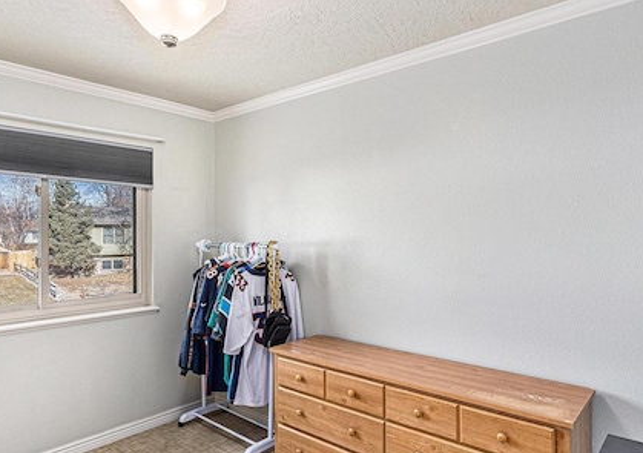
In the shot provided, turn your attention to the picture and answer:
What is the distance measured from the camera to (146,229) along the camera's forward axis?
337 centimetres

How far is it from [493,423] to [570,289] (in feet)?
2.35

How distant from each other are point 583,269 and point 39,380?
307 centimetres

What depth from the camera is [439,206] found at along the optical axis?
2606 mm

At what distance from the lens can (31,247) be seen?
9.14 ft

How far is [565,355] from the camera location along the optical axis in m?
2.20

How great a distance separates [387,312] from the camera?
2.79 meters

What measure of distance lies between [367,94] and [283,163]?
0.79 meters

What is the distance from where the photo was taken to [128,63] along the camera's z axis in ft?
8.78

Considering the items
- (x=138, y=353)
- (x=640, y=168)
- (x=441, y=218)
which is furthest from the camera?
(x=138, y=353)

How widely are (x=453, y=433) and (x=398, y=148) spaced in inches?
60.8

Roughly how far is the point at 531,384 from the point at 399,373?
1.90ft

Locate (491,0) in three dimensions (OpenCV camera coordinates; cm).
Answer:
(74, -99, 217)

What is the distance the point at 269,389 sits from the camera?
3041mm

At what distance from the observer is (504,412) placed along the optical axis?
6.27ft

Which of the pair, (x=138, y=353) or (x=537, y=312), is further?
(x=138, y=353)

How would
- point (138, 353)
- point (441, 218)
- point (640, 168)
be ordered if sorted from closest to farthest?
point (640, 168) < point (441, 218) < point (138, 353)

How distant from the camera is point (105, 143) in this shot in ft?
10.2

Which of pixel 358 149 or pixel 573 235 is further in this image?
pixel 358 149

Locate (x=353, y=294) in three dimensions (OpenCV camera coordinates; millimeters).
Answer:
(192, 430, 2939)

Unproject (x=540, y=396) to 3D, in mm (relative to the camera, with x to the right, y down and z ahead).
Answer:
(912, 720, 2017)

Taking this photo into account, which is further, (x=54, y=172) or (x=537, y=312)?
(x=54, y=172)

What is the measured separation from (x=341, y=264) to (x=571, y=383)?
137 centimetres
